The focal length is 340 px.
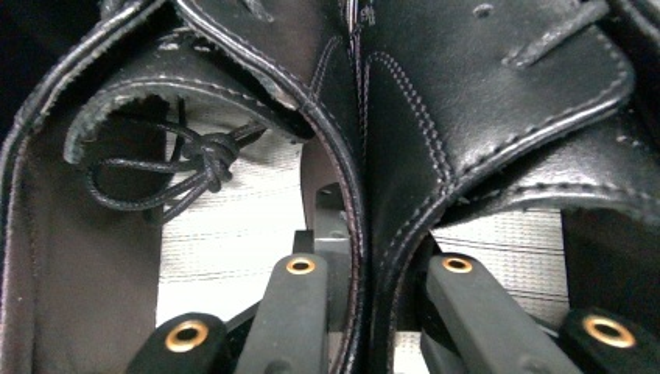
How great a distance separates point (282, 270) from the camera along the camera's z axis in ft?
0.237

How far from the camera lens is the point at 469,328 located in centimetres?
5.7

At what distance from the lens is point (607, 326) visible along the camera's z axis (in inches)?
2.32

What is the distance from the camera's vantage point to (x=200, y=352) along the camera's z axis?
2.10 inches

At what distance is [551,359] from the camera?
5.0 centimetres

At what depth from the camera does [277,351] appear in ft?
0.168
